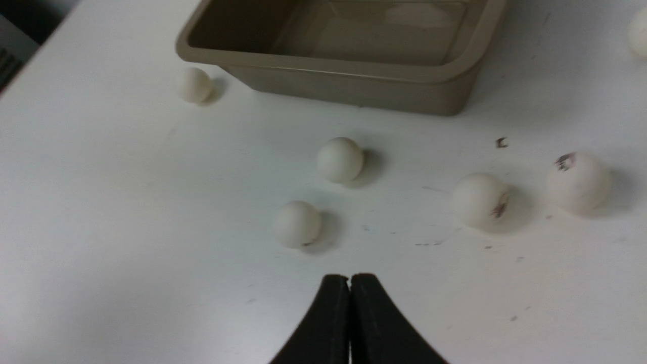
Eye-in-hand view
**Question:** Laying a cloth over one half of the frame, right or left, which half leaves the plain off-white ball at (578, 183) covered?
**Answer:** Right

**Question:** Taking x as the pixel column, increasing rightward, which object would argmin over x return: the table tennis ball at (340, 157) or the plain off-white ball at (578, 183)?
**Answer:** The table tennis ball

